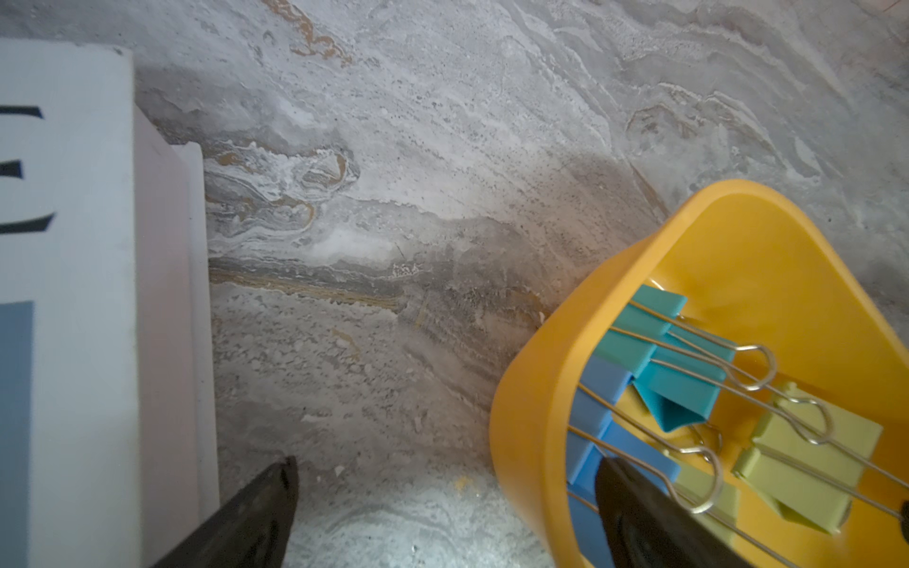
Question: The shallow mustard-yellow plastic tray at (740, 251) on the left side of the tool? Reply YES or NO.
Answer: NO.

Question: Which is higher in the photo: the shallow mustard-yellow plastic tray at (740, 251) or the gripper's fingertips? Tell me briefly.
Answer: The shallow mustard-yellow plastic tray at (740, 251) is higher in the photo.

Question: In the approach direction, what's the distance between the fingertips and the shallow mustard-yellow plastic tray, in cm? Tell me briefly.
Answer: That'd be 6.3 cm.

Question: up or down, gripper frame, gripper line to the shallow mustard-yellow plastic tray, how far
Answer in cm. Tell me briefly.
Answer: About 4.0 cm up.

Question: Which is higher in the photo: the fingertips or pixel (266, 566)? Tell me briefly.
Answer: In the photo, the fingertips appear higher than pixel (266, 566).

